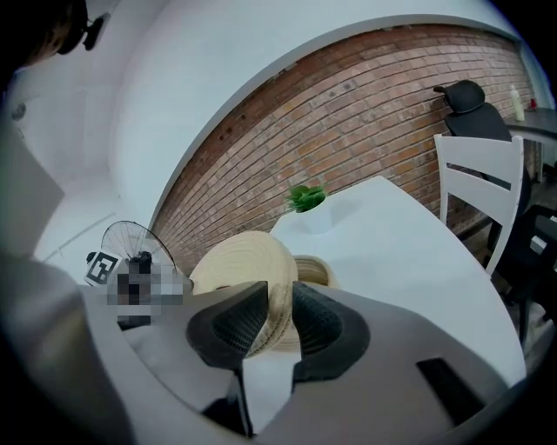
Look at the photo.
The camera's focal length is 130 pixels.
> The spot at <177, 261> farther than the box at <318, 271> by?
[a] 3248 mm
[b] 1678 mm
b
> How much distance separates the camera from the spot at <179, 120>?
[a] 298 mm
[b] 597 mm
b
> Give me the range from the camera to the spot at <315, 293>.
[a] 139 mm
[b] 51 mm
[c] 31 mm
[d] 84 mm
d
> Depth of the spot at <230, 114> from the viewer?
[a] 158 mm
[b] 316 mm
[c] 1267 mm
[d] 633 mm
d
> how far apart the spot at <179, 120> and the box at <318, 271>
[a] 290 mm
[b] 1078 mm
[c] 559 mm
b
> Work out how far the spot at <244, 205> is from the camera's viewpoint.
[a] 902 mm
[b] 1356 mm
a
